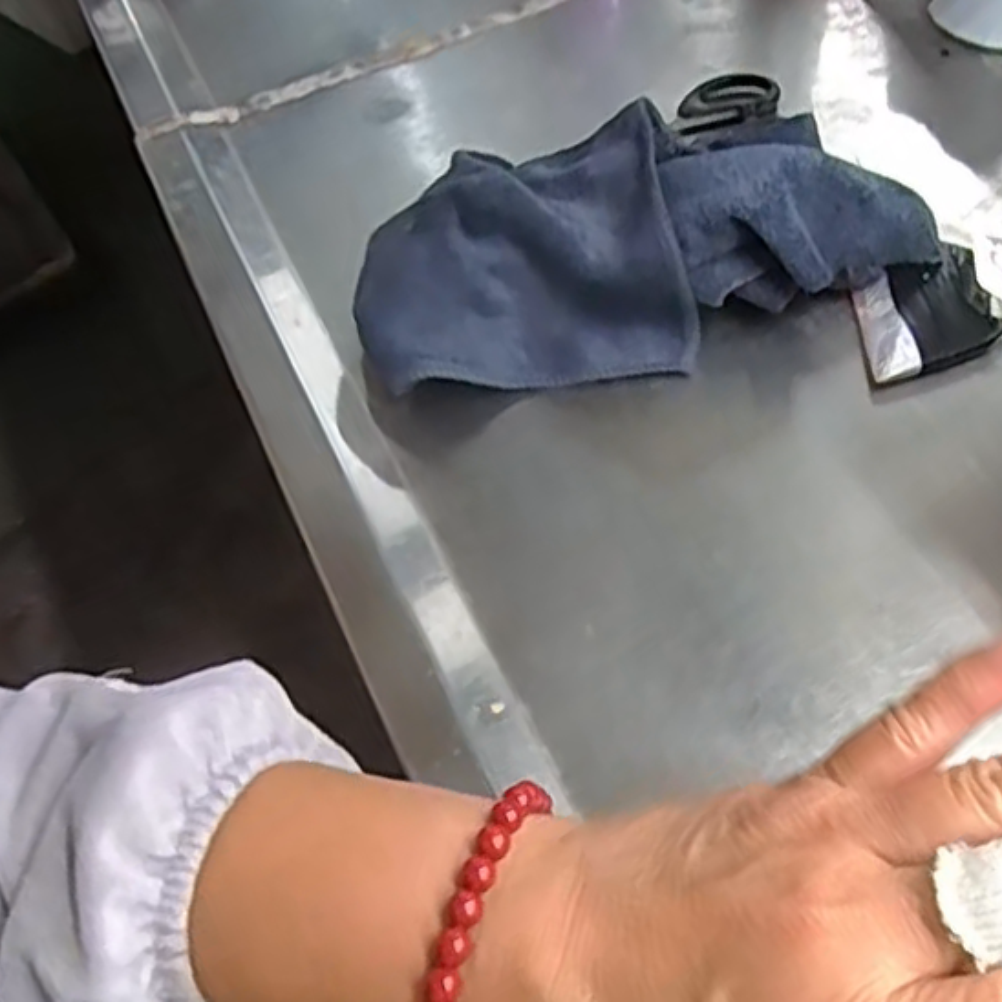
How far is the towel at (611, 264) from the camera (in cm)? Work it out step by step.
Opposite edges: (362, 348), (912, 190)
Actual size ~ 25.0 cm
Size in pixels = sqrt((912 - 362)**2 + (348 - 190)**2) = 572 px
Focal length ~ 1030 px
Distance = focal length * actual size / size in pixels = 1030 * 25.0 / 572 = 45.0 cm
